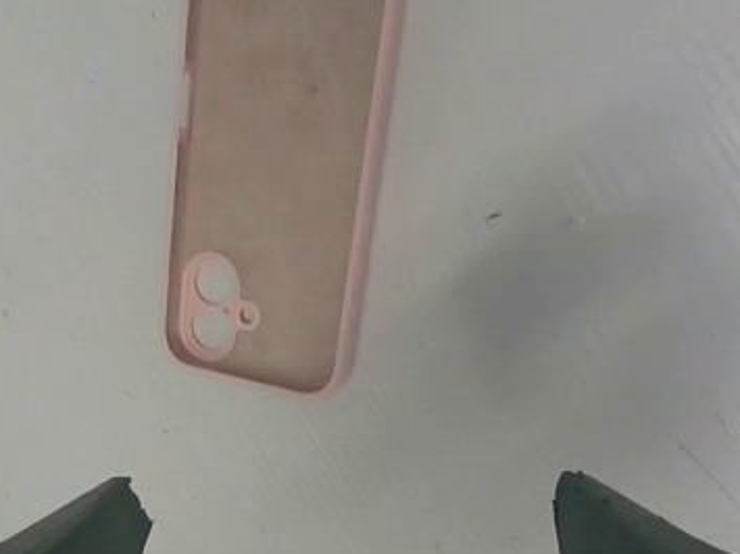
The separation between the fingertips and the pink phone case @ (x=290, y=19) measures 18.7 centimetres.
